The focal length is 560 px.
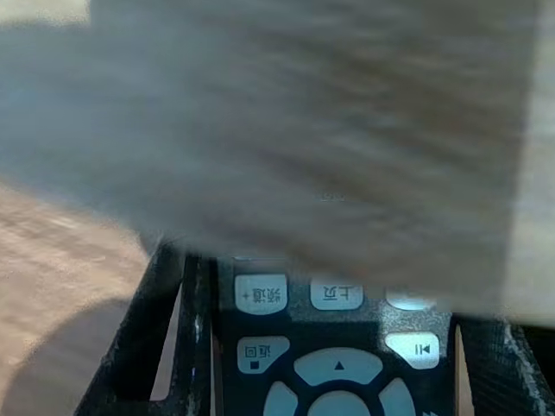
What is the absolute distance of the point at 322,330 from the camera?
0.293 feet

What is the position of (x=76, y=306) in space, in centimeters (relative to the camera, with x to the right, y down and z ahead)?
(-5.9, 2.9, 15.9)

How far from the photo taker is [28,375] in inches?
6.45

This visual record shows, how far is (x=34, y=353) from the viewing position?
6.40 inches

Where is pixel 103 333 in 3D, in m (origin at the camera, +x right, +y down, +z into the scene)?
(-0.051, 0.037, 0.158)

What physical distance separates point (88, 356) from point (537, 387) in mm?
129

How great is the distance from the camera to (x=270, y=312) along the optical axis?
0.09m

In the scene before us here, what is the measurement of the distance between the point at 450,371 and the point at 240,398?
0.111 ft

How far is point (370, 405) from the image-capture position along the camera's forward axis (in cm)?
8.7

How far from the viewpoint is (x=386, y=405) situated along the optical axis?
87 mm

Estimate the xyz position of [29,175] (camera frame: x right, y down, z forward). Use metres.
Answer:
(-0.069, -0.009, 0.154)

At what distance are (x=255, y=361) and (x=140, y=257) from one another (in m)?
0.07

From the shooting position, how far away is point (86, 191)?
150 millimetres

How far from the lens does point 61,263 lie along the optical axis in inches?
6.22

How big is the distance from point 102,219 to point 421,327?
9.9 centimetres

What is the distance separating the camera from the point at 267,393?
0.09 meters

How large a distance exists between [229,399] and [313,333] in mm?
17
